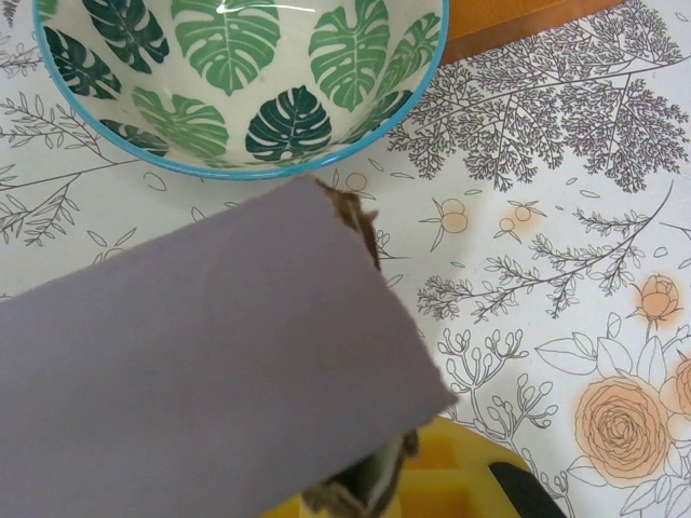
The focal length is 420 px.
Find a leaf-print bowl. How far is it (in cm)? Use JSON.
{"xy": [219, 89], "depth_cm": 16.7}
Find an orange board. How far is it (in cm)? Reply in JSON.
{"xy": [483, 26], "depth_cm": 17.6}
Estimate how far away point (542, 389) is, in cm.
16.4
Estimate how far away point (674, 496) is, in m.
0.16
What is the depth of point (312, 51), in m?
0.17
